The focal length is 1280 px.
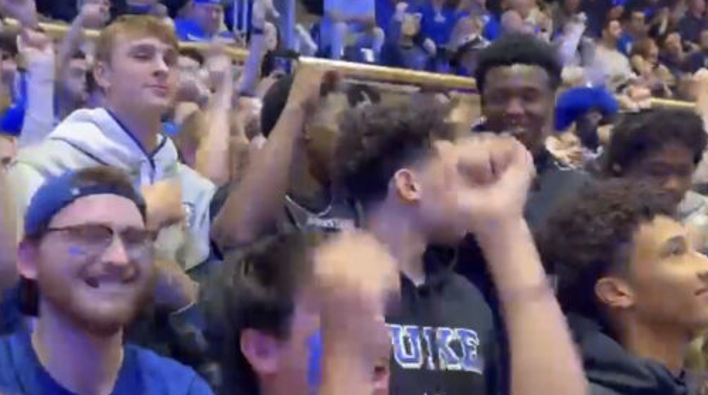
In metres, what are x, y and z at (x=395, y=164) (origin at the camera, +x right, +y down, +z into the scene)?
(0.07, -0.05, 2.01)

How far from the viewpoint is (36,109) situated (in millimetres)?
2896

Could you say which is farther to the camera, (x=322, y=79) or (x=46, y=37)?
(x=46, y=37)

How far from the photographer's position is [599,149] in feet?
11.3

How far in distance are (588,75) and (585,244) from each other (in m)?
4.54

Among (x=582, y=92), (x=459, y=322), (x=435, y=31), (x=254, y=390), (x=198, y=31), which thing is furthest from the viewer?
(x=435, y=31)

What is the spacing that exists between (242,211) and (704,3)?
28.1ft

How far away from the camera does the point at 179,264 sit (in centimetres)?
219

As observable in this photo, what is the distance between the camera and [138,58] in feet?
7.93

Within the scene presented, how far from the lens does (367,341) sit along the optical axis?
129 centimetres

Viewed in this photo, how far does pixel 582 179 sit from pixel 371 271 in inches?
46.8

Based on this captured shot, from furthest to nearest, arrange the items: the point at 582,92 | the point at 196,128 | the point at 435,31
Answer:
the point at 435,31 > the point at 582,92 > the point at 196,128

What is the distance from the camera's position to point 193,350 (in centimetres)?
191

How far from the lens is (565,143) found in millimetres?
3399

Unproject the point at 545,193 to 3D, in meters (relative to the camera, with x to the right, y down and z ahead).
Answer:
(0.36, -0.01, 2.39)

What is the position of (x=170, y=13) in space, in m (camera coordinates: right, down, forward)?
(-0.92, -0.92, 6.38)

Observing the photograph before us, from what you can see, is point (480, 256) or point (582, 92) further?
point (582, 92)

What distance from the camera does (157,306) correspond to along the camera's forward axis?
1.92 metres

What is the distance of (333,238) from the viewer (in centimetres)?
140

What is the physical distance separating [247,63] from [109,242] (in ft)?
7.72

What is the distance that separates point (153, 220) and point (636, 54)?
6116mm

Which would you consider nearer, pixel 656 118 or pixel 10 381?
pixel 10 381

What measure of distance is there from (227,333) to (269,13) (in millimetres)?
4109
